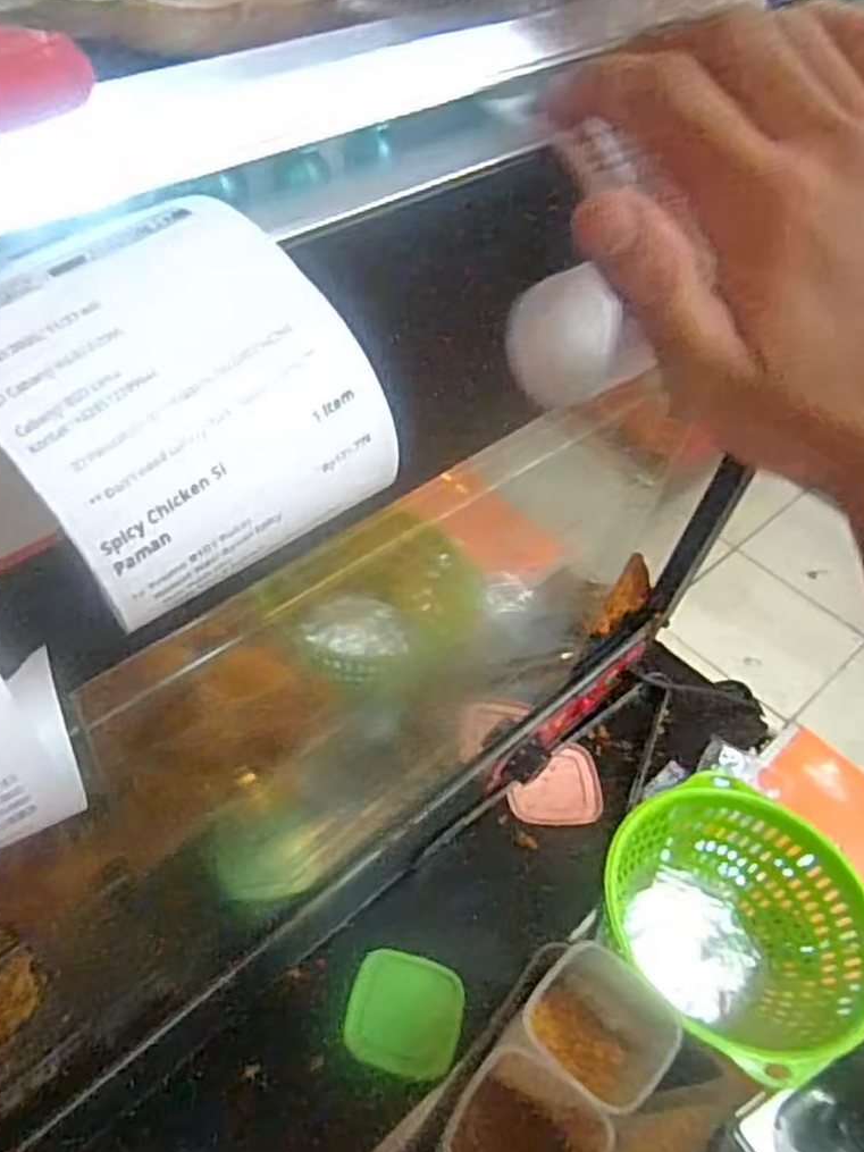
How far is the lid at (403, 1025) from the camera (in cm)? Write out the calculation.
Opposite edges: (421, 956), (387, 1076)
Real size: about 10.7 cm
Apparent size = sqrt((421 - 387)^2 + (1076 - 956)^2) = 125 px
Focal length: about 810 px
Distance = focal length * real size / apparent size = 810 * 10.7 / 125 = 69.3 cm
